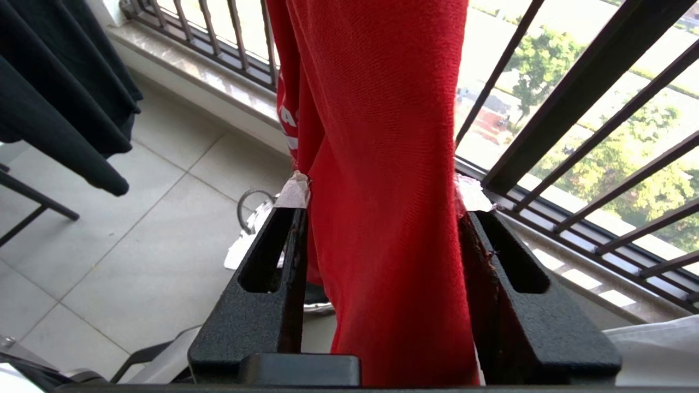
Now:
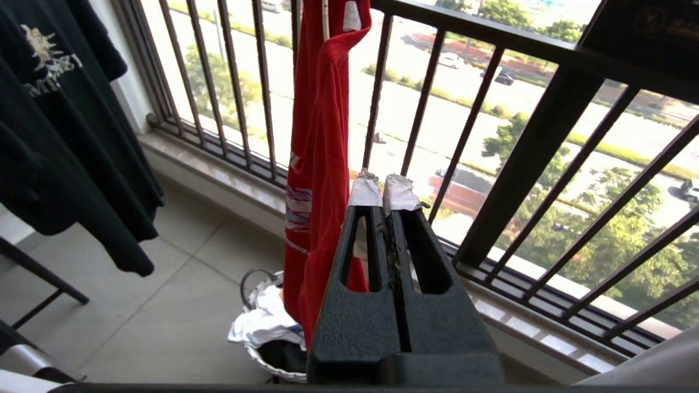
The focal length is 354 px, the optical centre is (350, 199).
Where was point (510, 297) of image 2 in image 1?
[538, 229]
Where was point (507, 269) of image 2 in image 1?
[540, 199]
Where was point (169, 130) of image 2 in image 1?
[149, 22]
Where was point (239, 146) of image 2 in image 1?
[232, 44]
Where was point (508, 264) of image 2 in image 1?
[542, 194]
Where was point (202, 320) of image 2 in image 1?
[200, 240]
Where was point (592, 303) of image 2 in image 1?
[634, 241]
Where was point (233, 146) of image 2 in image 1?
[225, 44]
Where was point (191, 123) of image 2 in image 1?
[173, 13]
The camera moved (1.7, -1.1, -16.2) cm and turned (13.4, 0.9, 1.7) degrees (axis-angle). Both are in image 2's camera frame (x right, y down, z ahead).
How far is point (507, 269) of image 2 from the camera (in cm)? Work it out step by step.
Same point in image 1: (540, 199)
Lens distortion: small
Without the rotation = (540, 199) rotated by (-13.4, -0.9, -1.7) degrees = (539, 277)
Shift in x = 539 − 507 = 32 px
Pixels from centre = 539 − 350 = 189 px
Depth = (focal length × move right − pixels from centre × move ahead) ÷ shift = (354 × 1.7 − 189 × (-16.2)) ÷ 32 = (601.8 − (-3061.8)) ÷ 32 = 3663.6 ÷ 32 = 114.5 cm
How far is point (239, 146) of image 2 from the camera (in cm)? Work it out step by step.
Same point in image 1: (232, 44)
Lens distortion: small
Without the rotation = (232, 44) rotated by (-13.4, -0.9, -1.7) degrees = (231, 138)
Shift in x = 231 − 239 = -8 px, too small to triangulate
Estimated depth ≈ 156.4 cm
